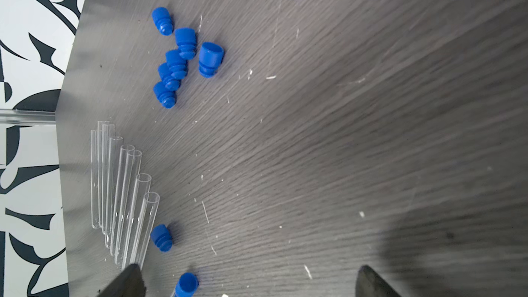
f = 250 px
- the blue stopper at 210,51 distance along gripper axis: 4.4 inches
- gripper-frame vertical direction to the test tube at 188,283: Down
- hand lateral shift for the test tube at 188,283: 2.2 inches left
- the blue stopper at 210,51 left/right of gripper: Left
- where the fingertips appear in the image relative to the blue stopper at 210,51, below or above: Below
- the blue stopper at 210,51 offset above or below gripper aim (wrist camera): 2.2 inches up
